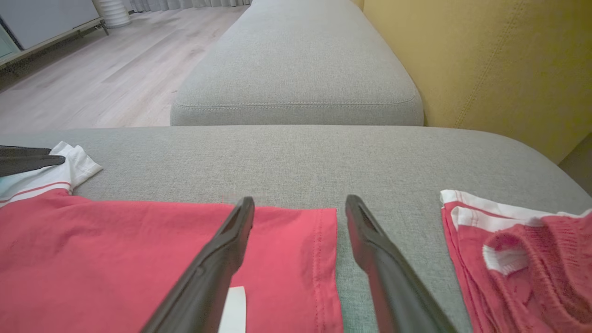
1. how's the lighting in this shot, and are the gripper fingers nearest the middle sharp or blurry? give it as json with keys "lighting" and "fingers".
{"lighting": "bright and even", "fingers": "blurry"}
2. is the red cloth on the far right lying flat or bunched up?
it's bunched up and folded over itself.
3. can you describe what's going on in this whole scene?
a gripper with two dark fingers is hovering over a grey upholstered seat with red and white cloth lying on it. there's a yellow upholstered section at the upper right. behind the seat you can see a pale wood-look floor and part of a piece of furniture on thin legs.
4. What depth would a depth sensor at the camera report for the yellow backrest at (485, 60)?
The yellow backrest at (485, 60) lies at roughly 0.36 m from the camera.
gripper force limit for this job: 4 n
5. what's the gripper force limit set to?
the gripper force limit is 4 n.
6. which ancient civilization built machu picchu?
the inca built machu picchu.
